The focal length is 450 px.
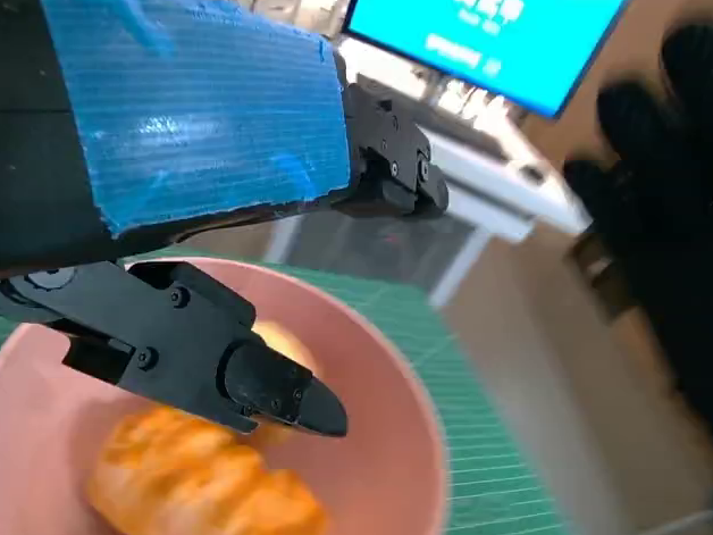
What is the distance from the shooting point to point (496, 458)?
37.7cm

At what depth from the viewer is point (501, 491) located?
0.35 meters

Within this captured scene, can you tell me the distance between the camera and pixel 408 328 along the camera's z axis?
47.7cm

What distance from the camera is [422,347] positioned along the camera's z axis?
46.3 centimetres

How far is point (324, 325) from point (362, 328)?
0.085 feet

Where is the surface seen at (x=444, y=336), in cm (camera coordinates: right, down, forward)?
(9.8, 7.7, 49.5)

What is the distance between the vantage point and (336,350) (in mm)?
288

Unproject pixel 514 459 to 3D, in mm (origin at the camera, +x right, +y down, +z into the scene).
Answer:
(138, 168, 385)

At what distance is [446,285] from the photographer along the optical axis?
105.1cm

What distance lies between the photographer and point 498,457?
1.246 ft

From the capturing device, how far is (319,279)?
475 millimetres

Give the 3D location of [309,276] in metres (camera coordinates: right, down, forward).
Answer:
(-0.050, 0.010, 0.472)

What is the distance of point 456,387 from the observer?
0.43 meters
